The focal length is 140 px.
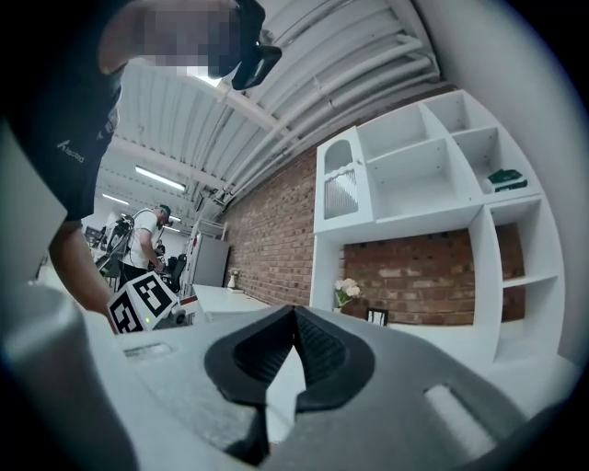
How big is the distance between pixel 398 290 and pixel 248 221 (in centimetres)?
213.4

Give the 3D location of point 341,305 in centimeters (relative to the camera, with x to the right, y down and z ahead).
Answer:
(24.8, 39.1, 68.7)

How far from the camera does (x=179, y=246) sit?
15.995 feet

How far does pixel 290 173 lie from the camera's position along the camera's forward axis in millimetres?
1729

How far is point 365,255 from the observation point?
794mm

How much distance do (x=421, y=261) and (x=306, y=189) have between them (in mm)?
1160

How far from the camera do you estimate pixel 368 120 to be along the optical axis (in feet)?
3.445

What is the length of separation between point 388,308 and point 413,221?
1.589 ft

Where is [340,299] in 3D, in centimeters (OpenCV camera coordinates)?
(24.2, 35.4, 69.2)

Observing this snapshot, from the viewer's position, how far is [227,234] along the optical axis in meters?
2.859

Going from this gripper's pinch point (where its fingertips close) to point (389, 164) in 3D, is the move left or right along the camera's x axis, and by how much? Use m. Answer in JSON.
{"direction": "right", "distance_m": 0.474}

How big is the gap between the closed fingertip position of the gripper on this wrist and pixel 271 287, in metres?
1.370

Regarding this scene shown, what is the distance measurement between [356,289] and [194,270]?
7.596 ft

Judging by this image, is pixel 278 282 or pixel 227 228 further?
pixel 227 228

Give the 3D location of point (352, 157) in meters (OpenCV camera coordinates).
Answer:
(0.302, -0.408, 0.655)

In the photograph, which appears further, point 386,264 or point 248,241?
point 248,241

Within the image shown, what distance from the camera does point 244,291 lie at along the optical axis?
67.72 inches

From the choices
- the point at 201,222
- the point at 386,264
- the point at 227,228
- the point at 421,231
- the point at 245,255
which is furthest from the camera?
the point at 227,228

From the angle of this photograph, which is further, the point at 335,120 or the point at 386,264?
the point at 335,120

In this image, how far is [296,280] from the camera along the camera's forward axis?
1.151 meters

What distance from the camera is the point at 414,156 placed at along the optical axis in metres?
0.489

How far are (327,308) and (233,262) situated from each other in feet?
6.431

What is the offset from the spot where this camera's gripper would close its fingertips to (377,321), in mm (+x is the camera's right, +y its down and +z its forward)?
(399, 368, 440)

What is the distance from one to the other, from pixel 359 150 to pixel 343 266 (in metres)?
0.703

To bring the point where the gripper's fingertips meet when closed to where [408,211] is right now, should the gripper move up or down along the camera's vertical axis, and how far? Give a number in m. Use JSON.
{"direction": "up", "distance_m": 0.176}

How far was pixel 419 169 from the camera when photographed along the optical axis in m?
0.546

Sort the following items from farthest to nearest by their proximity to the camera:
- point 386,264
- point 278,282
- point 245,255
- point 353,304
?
point 245,255 → point 278,282 → point 353,304 → point 386,264
